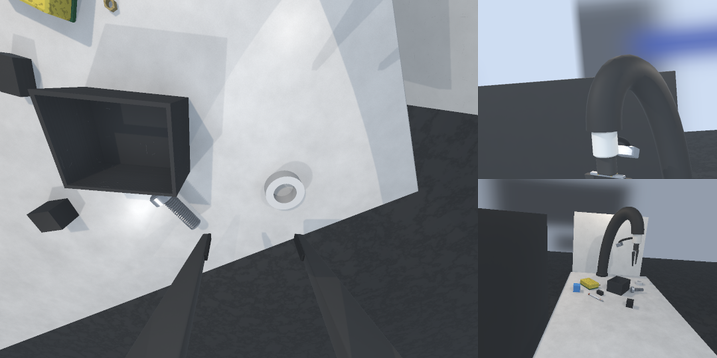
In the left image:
Operator: Tell me how far it is between the bin seen at (116, 138) and the nut seen at (114, 5). In inches, please. Tell me briefly.
Robot: Roughly 5.4 in.
Operator: What is the depth value of the block seen at (16, 75)? In inches, please. Tell me briefly.
Robot: Around 7.8 in.
Operator: Estimate depth: the nut seen at (114, 5). In inches, please. Tell me briefly.
Robot: 7.2 in.
Operator: How far away from the viewer does the bin seen at (116, 138) sit? In inches, please. Answer in a sentence.
Robot: It's about 9.7 in away.
Operator: Where along the depth axis is the bolt seen at (177, 209), counting from the camera? In inches, please. Tell me briefly.
Robot: Maybe 10.6 in.
Operator: Please determine whether the point at (207, 52) is closer to the camera than the point at (79, 322). Answer yes or no.
Robot: yes
Operator: whats closer to the camera the point at (319, 133) or the point at (139, 328)
Answer in a sentence.
Robot: I'd say the point at (319, 133).
Operator: Quick one: the point at (421, 226) or the point at (324, 112), which is farther out from the camera? Answer in a sentence.
Robot: The point at (421, 226) is farther.
